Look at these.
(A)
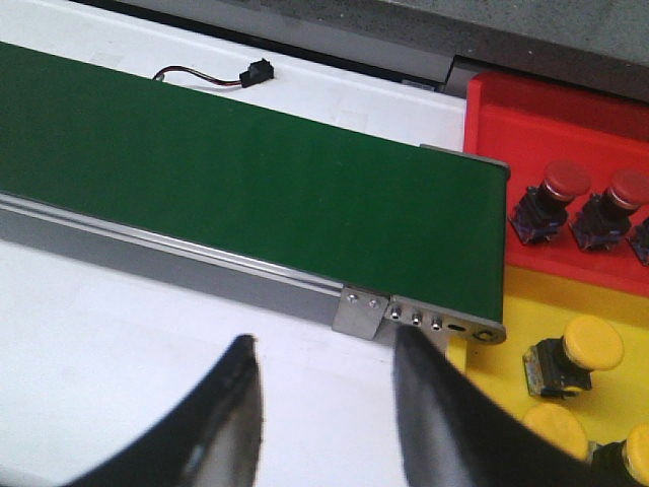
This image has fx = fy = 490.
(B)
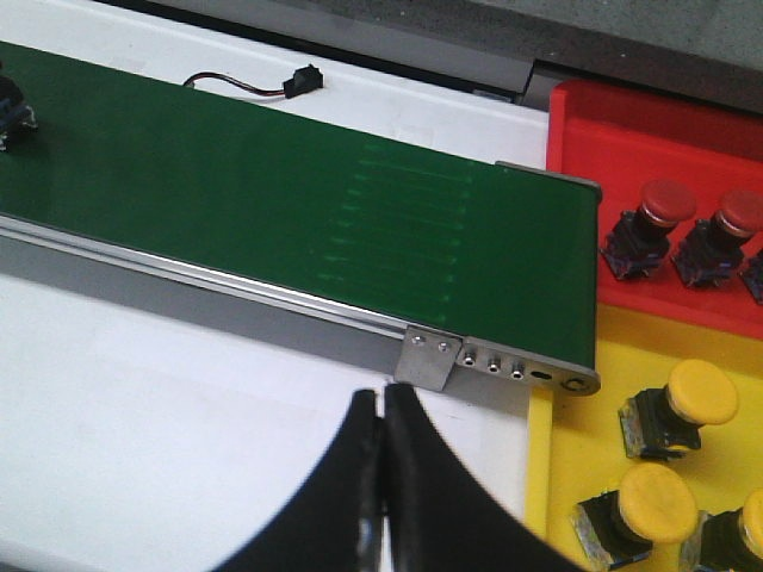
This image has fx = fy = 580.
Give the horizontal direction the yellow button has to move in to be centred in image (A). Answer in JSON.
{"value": "left"}

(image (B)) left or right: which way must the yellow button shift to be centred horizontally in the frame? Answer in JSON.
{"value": "left"}

